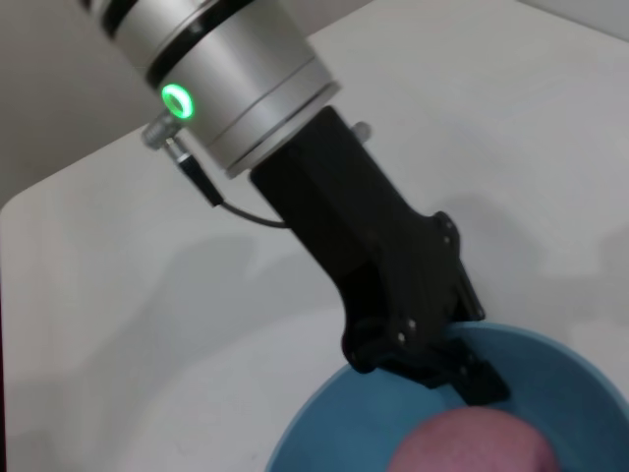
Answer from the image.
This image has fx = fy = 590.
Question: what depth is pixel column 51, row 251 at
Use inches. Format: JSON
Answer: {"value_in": 22.7}

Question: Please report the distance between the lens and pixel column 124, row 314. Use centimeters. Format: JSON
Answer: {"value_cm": 47.9}

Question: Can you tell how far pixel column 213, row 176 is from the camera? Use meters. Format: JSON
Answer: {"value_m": 0.577}

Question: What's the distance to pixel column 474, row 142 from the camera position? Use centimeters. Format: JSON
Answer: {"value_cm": 49.0}

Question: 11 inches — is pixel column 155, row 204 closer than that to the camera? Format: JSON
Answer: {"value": false}

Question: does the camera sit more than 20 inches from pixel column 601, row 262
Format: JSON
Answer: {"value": false}

